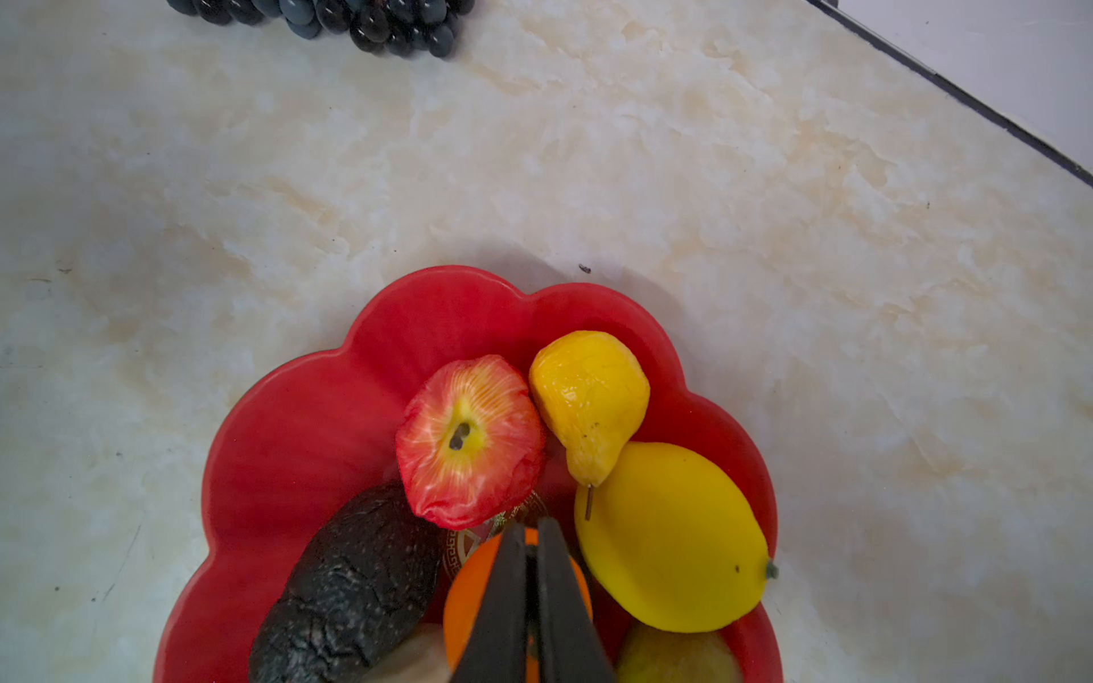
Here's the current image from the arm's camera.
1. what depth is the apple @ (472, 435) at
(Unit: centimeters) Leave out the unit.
15.3
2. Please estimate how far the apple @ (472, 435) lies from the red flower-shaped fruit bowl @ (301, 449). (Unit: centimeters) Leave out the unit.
8.7
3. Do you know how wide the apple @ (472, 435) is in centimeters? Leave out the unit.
6.0
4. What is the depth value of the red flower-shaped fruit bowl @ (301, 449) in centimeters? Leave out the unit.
17.7
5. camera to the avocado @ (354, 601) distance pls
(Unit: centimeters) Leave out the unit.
13.7
